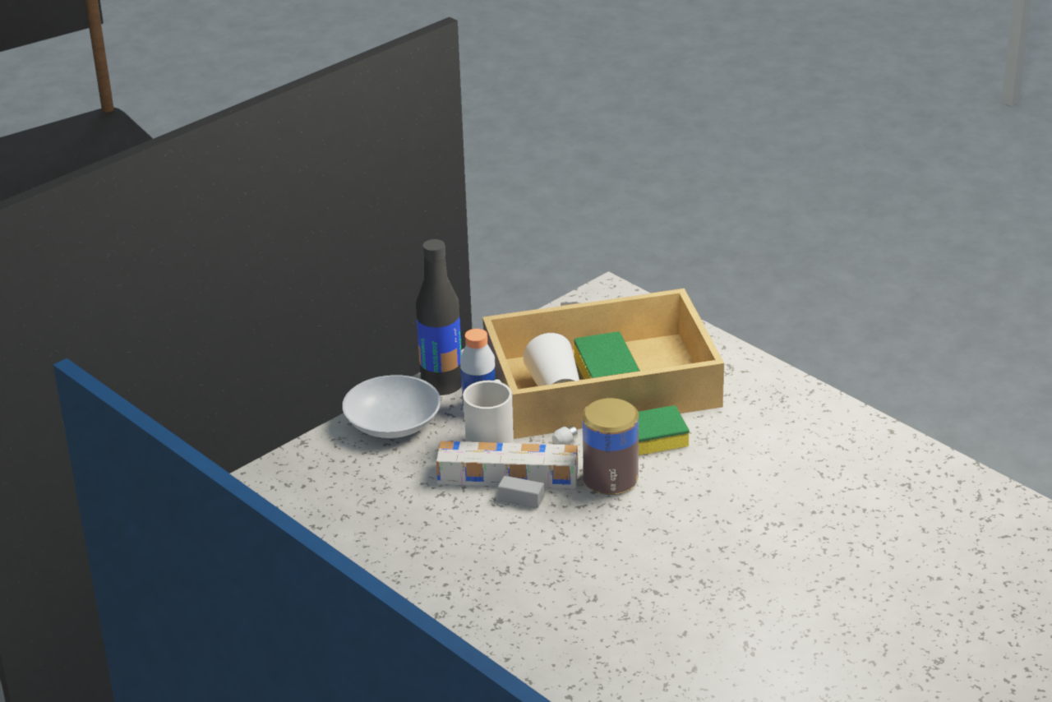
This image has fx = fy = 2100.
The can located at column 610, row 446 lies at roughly 2.73 meters from the camera.
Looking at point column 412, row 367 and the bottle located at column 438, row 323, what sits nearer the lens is the bottle located at column 438, row 323.
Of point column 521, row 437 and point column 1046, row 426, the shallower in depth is point column 521, row 437.
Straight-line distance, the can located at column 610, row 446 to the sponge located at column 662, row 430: 0.14 meters.
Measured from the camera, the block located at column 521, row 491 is 2.75 meters away.
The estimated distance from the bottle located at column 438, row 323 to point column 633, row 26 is 3.37 meters.
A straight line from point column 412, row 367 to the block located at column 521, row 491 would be 0.83 meters long.
